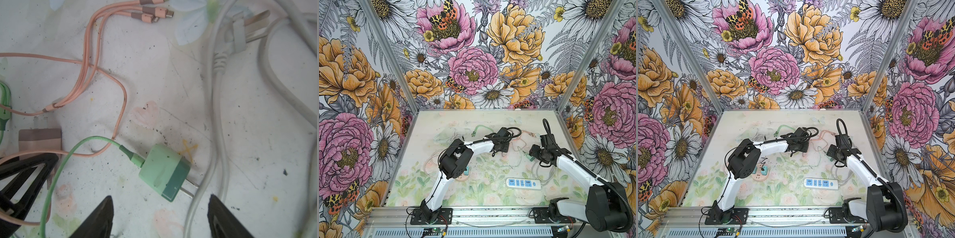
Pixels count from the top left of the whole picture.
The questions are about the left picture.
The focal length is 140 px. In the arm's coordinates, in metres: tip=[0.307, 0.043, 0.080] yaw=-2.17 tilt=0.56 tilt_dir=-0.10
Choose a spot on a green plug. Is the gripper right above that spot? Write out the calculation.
Green plug: at (163, 171)
Where the gripper would land: (172, 179)
Error right in the picture ≈ -0.009 m
Error up in the picture ≈ 0.007 m
Picture right, in the arm's axes = (cos(yaw), sin(yaw)) = (cos(-2.17), sin(-2.17)) = (-0.564, -0.826)
Picture up, in the arm's axes = (-sin(yaw), cos(yaw)) = (0.826, -0.564)
Move = error right · picture right + error up · picture up = -0.009 · (-0.564, -0.826) + 0.007 · (0.826, -0.564) = (0.011, 0.003) m
New position = tip + move = (0.307, 0.043) + (0.011, 0.003) = (0.318, 0.046) m
Length of the move = √(0.011² + 0.003²) = 0.011 m
Lined up (within 0.02 m)? 0.011 < 0.02, so yes
